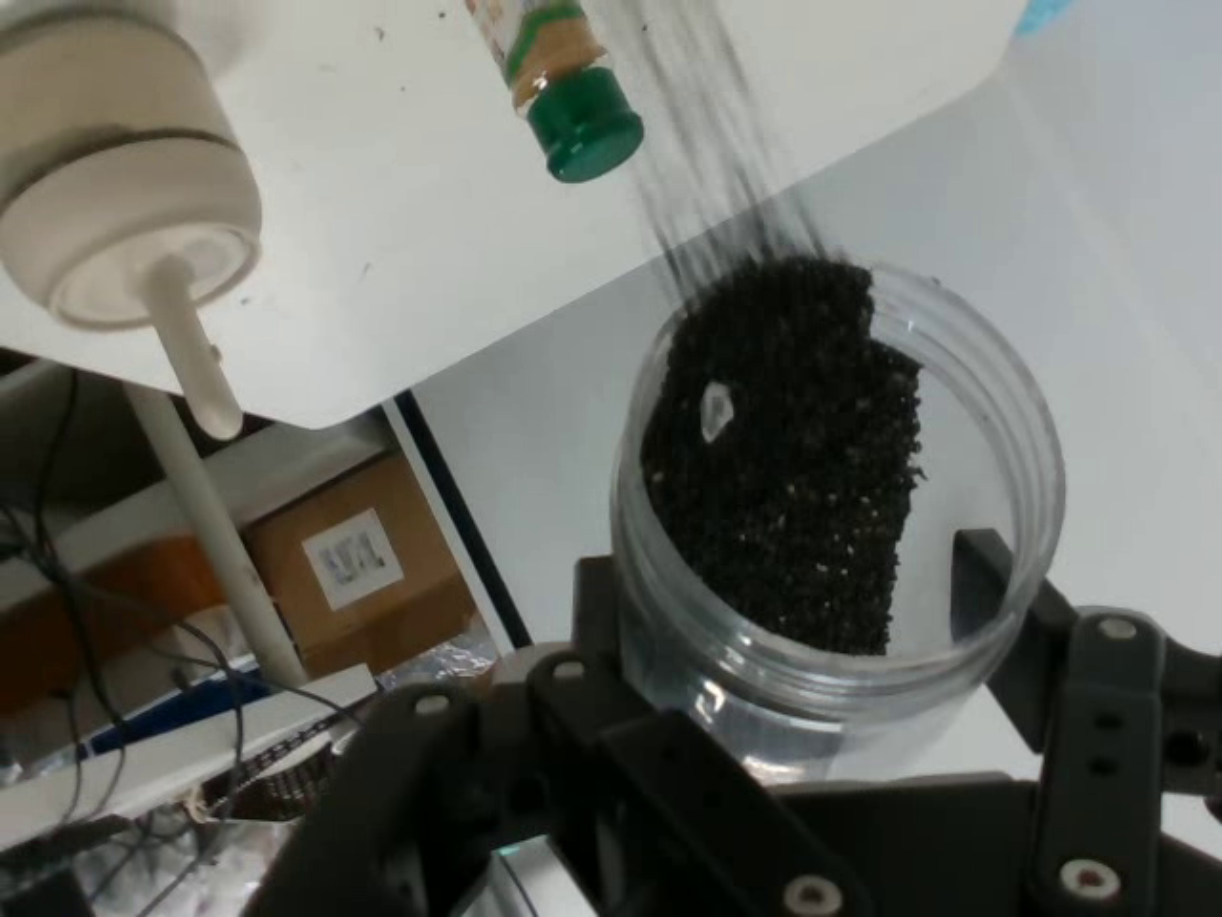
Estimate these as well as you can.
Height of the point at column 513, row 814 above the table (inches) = 10.4
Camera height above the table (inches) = 9.9
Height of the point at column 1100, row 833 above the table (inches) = 11.2
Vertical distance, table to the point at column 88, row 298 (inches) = 3.2
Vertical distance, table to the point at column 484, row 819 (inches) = 10.3
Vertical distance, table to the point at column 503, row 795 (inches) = 10.3
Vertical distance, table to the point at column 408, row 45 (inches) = 0.0
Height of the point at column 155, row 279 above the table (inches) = 3.4
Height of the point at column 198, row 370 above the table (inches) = 4.7
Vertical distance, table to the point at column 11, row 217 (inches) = 2.4
